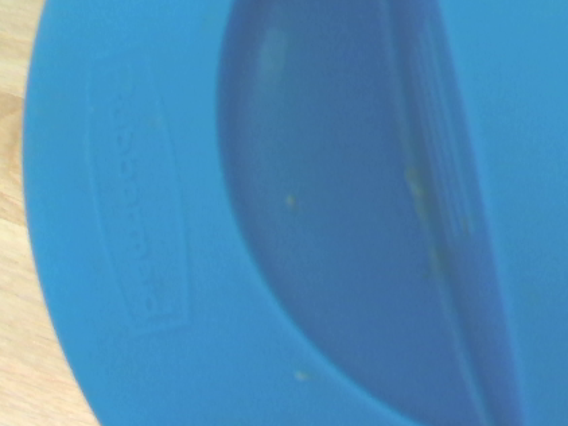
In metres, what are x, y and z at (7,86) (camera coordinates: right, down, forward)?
(-0.118, -0.054, 0.361)

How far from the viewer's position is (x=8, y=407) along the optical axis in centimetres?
33.9

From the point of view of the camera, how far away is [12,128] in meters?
0.358

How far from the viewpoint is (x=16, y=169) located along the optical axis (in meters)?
0.355

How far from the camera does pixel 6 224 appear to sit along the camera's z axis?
35.1 cm

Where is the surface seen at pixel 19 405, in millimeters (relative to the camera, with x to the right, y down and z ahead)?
(-106, 78, 339)

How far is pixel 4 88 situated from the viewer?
36.1 cm

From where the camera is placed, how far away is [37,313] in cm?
34.4

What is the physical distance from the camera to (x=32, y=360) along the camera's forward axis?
0.342m

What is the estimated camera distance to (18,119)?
358mm

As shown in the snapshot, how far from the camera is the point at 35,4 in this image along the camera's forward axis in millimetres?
366
